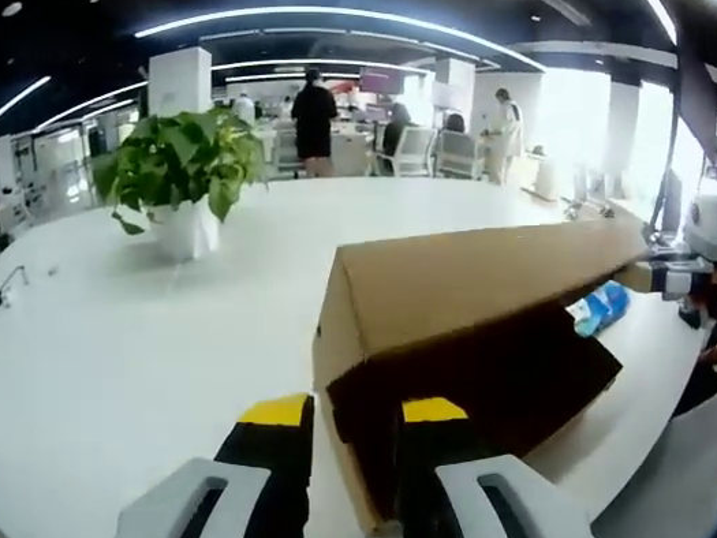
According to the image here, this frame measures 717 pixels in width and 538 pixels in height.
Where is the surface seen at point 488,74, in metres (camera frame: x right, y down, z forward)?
(2.822, -4.178, 4.713)

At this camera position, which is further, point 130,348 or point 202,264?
point 202,264

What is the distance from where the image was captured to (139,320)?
35.2cm

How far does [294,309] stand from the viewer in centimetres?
41.1

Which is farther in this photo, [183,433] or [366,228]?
[366,228]

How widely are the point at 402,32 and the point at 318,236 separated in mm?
5189

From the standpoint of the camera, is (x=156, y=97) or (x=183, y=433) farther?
(x=156, y=97)

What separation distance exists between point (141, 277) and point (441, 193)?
0.96m

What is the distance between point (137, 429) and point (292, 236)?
0.49m

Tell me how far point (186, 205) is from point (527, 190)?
16.566 ft

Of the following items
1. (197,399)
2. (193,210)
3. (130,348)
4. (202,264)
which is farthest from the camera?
(202,264)

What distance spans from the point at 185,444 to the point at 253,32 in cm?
549.9

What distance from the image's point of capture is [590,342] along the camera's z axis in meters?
0.25

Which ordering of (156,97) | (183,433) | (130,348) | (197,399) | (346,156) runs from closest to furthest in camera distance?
(183,433)
(197,399)
(130,348)
(346,156)
(156,97)

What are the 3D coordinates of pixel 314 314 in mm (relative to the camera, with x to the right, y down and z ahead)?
(-62, 65, 404)

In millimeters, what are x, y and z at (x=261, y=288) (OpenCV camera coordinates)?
(-157, 32, 450)

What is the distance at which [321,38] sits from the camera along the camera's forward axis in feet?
13.56

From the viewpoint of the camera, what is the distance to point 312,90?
2361 mm

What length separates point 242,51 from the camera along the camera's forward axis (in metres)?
4.23

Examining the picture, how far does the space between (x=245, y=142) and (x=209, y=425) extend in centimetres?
49.2

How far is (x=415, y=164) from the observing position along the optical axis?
275.9cm

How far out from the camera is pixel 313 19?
327.9cm

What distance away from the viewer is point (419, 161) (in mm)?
2764
